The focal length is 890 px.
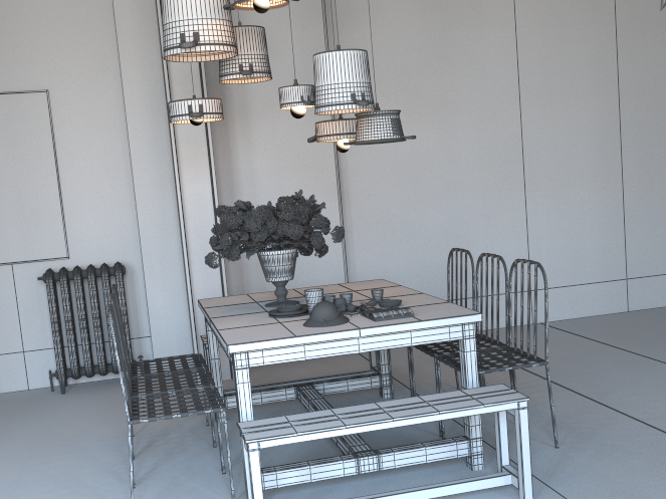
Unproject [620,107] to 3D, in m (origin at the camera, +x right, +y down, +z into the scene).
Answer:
(2.67, -1.31, 8.25)

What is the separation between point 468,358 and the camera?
432cm

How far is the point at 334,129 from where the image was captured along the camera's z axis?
17.9 feet

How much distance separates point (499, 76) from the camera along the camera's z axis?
797cm

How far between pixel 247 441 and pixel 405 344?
1.01 meters

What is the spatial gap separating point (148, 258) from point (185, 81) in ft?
4.77

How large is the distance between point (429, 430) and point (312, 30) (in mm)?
3713

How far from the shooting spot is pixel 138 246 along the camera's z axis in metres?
7.36

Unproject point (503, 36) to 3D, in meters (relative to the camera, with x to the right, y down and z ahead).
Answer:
(1.52, -1.89, 7.95)

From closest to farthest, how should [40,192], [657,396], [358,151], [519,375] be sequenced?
[657,396]
[519,375]
[40,192]
[358,151]

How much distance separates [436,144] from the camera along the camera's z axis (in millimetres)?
7873

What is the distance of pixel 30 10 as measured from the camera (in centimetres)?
708

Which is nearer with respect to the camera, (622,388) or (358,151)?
(622,388)

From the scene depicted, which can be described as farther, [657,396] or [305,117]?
[305,117]

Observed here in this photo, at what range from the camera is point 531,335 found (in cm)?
763

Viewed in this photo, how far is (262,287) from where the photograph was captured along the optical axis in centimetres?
744

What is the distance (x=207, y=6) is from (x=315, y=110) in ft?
2.96

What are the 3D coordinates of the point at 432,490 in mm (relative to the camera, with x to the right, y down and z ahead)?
(443, 1074, 3913)

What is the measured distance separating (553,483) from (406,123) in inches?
170

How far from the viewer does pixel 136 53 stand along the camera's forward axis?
7107mm

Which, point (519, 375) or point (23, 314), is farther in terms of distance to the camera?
point (23, 314)

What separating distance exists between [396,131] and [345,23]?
9.95ft

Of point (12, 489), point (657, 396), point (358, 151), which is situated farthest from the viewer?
point (358, 151)
